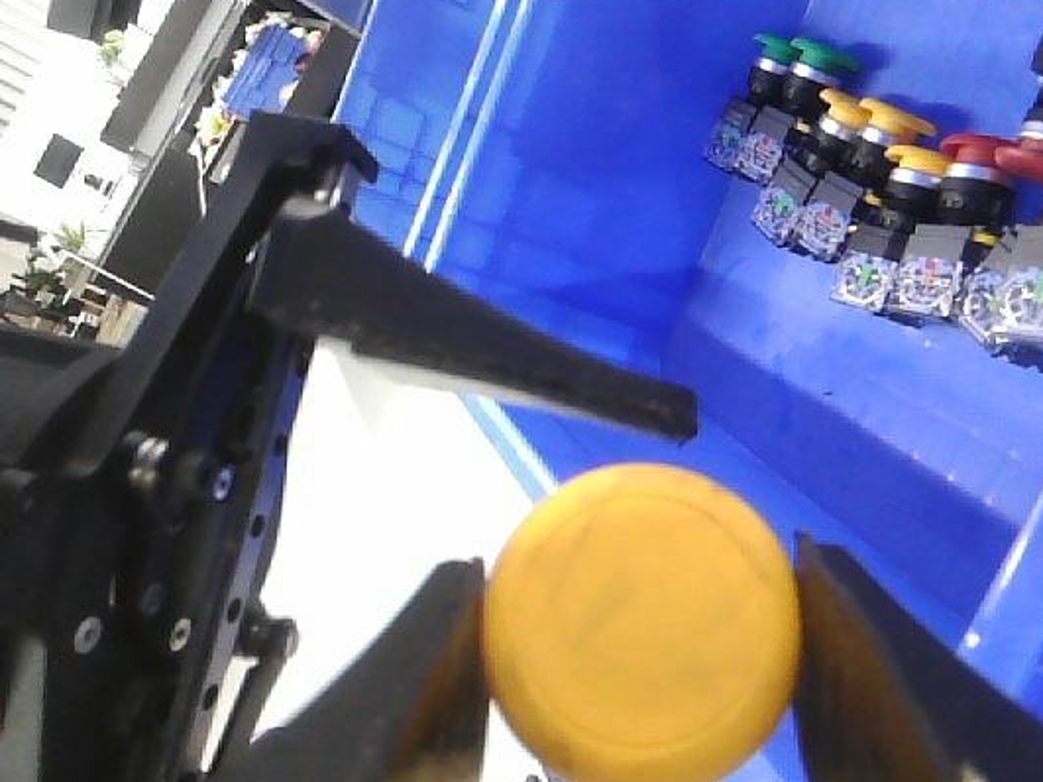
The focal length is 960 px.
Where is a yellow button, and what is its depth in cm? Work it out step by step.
Pixel: (643, 600)
Opposite edges: (486, 630), (798, 630)
Size in pixels = 798 - 486 = 312 px
Physical size ≈ 3.4 cm
Depth = focal length × physical size / size in pixels = 960 × 3.4 / 312 = 10.5 cm
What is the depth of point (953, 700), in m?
0.079
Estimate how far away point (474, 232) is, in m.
0.540
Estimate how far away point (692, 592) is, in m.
0.110
